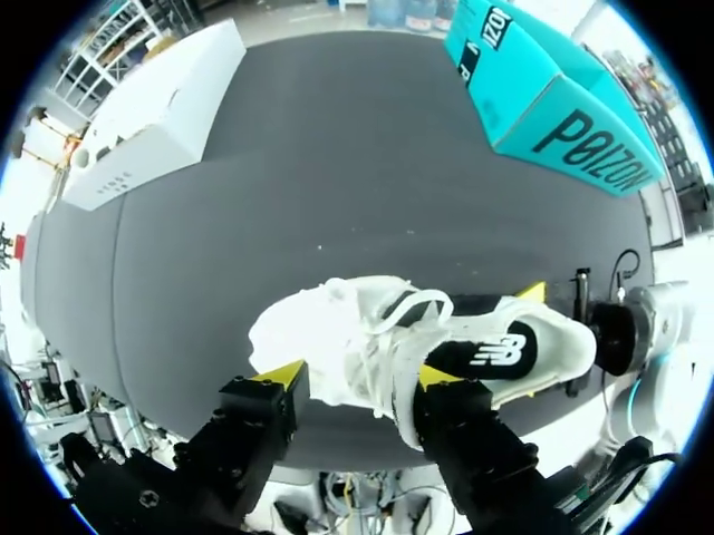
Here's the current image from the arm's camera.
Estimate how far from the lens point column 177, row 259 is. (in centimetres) About 22.8 centimeters.
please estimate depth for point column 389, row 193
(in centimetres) About 23.3 centimeters.
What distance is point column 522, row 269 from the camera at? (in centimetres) About 22.7 centimeters.
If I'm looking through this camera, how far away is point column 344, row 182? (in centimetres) About 23.4 centimeters.
